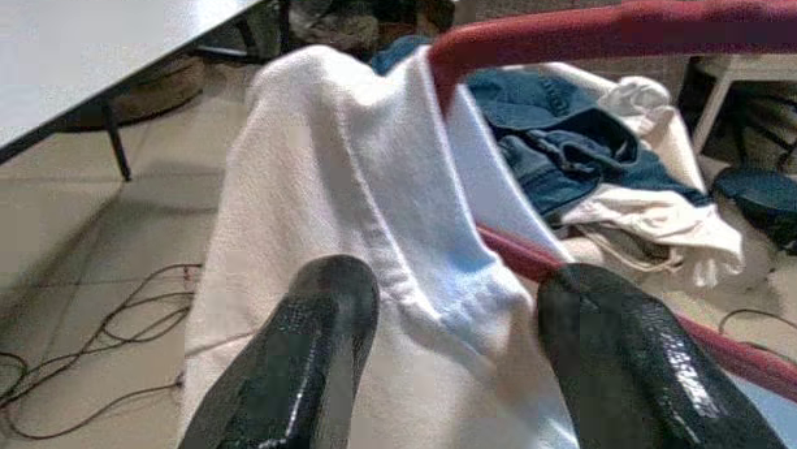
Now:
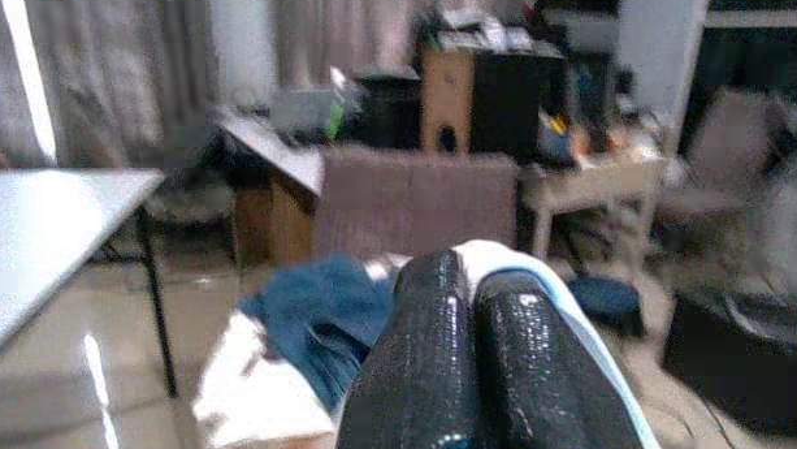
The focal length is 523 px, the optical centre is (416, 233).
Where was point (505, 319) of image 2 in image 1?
on the gripper
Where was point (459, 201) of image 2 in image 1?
hidden
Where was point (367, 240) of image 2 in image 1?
hidden
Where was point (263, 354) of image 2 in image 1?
hidden
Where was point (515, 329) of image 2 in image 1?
on the gripper
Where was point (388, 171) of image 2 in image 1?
out of view
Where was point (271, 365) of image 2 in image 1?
hidden
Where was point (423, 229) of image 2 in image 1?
hidden
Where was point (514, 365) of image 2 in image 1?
on the gripper
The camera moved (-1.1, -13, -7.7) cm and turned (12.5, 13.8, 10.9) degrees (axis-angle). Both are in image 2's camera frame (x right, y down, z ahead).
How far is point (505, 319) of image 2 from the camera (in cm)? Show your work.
Same point in image 1: it moves with the camera, so can't triangulate
Depth by eye ≈ 7.2 cm
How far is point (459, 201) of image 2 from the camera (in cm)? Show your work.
Same point in image 1: hidden, so can't triangulate
Depth by eye ≈ 95.4 cm
